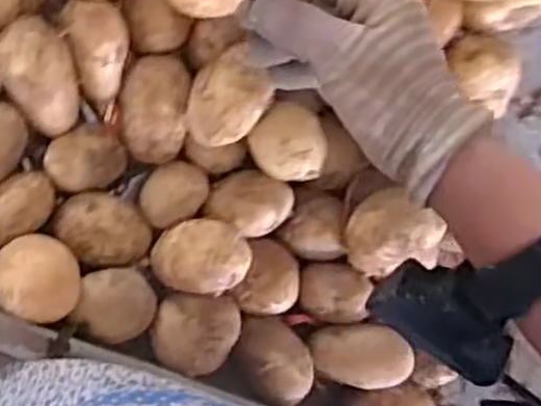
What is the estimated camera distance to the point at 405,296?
0.426 meters

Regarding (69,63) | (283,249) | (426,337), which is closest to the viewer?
(426,337)

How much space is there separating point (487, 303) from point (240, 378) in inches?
9.13

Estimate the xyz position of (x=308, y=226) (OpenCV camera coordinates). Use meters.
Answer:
(0.023, 0.019, 0.591)

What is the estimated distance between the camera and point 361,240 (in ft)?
1.873

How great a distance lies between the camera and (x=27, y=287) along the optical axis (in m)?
0.485

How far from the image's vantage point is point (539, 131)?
2.332ft

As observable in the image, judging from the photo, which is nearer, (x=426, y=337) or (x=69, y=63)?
(x=426, y=337)

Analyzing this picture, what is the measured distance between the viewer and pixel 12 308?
49.3cm

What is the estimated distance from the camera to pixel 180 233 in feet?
1.750

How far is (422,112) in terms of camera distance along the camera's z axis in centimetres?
40.2

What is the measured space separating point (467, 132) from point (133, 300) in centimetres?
25.2

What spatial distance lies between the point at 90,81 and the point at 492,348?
0.999 ft

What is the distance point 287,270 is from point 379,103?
0.692 ft

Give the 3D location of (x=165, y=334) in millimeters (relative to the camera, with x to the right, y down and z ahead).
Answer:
(-77, 97, 556)

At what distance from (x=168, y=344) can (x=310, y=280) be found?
0.118 metres

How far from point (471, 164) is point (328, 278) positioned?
212 mm

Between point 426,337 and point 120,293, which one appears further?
point 120,293

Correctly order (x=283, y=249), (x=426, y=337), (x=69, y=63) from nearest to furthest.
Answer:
(x=426, y=337) < (x=69, y=63) < (x=283, y=249)

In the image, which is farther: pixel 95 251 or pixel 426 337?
pixel 95 251

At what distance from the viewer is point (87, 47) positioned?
20.77 inches

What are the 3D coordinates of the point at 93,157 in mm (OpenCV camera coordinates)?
(-127, -34, 540)

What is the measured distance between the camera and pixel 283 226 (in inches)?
23.39
